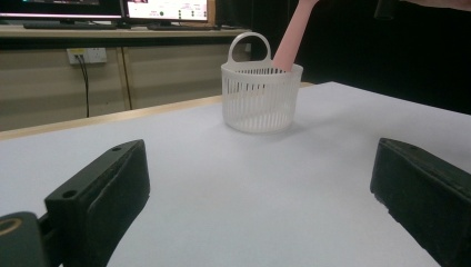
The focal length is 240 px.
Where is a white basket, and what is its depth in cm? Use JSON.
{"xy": [260, 87], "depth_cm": 33.6}
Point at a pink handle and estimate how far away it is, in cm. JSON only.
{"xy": [287, 52], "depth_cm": 34.6}
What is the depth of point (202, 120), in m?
0.41
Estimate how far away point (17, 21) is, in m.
1.31
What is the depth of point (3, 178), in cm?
25.6
